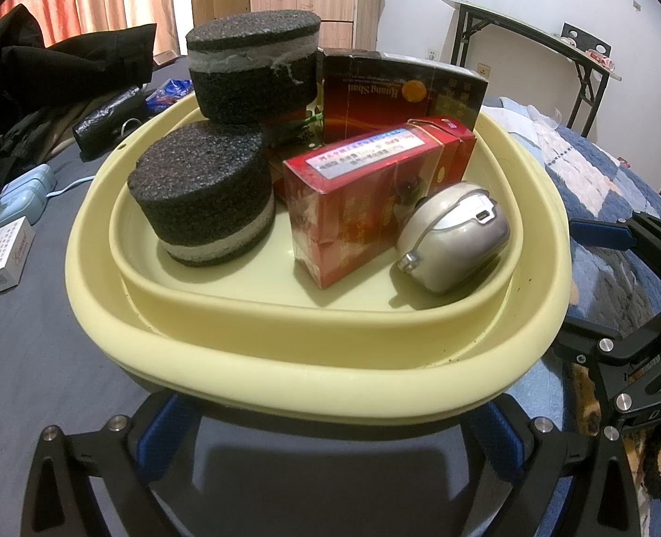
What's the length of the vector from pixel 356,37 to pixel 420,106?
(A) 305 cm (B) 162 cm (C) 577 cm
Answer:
B
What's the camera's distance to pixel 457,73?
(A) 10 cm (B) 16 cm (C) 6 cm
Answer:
A
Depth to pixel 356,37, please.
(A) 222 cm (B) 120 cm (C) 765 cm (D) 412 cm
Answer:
B
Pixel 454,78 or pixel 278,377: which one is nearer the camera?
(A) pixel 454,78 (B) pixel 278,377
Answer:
B
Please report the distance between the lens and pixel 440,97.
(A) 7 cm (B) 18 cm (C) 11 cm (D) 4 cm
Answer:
C
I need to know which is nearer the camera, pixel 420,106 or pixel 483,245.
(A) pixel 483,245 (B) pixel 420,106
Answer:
A
